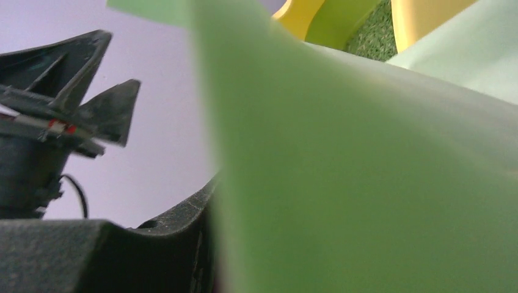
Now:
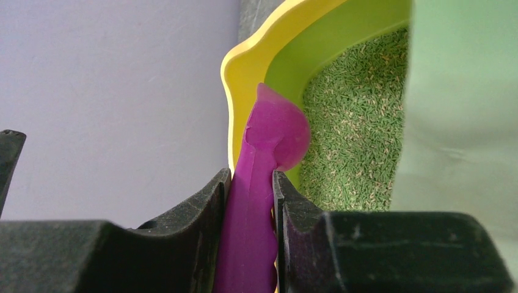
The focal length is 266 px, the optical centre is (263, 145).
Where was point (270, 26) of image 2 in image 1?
out of view
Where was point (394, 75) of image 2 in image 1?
hidden
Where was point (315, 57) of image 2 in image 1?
[349, 18]
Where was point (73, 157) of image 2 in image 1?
[165, 123]
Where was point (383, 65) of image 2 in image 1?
hidden
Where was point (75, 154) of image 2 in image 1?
[166, 120]
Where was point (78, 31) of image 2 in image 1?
[167, 26]
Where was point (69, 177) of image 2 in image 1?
[163, 138]
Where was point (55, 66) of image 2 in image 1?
[152, 54]
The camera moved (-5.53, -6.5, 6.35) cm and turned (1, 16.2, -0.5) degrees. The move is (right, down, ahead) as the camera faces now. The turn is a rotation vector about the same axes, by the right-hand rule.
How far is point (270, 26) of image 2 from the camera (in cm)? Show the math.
Same point in image 1: out of view, so can't triangulate
Depth ~ 25.1 cm
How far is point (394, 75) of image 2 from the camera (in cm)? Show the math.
Same point in image 1: hidden, so can't triangulate
Depth ~ 28.0 cm
